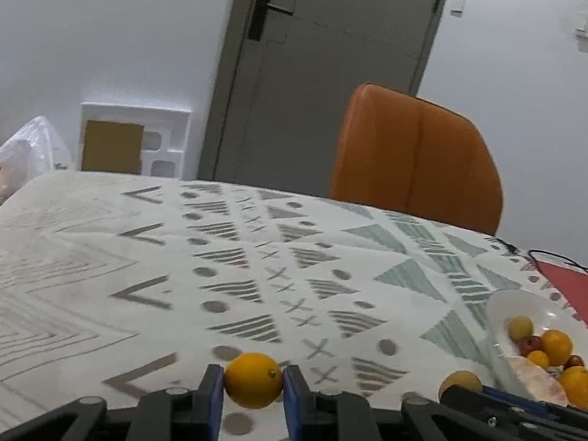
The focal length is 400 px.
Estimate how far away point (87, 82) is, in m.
1.333
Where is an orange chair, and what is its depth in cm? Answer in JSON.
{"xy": [417, 159], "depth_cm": 76.8}
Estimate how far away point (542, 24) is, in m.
0.815
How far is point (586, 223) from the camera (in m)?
0.782
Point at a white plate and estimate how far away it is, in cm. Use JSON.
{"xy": [521, 303], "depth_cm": 33.6}
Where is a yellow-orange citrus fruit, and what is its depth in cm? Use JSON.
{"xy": [254, 381], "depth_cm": 13.5}
